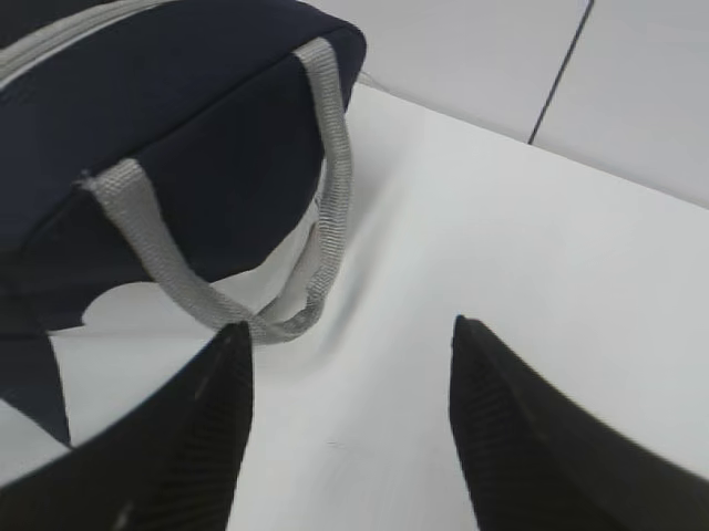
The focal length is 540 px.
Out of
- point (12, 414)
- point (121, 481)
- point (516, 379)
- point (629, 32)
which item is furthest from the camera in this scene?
point (629, 32)

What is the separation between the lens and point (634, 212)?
0.479 m

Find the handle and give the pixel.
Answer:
(336,190)

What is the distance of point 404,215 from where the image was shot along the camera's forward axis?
448mm

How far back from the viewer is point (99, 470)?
6.7cm

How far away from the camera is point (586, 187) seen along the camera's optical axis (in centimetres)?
49.4

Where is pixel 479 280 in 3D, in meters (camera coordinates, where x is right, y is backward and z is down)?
(0.093, -0.414, 0.027)

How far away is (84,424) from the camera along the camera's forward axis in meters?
0.314

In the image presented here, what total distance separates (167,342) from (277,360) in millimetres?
71

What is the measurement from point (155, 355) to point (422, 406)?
0.563ft

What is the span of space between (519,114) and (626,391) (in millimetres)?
267

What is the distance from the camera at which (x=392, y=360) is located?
363 millimetres

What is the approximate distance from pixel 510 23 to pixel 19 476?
18.44 inches

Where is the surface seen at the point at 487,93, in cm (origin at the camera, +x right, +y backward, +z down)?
(12.3, -51.2, -14.3)

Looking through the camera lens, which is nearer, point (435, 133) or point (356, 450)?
point (356, 450)

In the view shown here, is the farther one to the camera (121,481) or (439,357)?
(439,357)

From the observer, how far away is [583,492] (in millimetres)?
62

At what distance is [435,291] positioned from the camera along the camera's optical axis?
1.323 ft
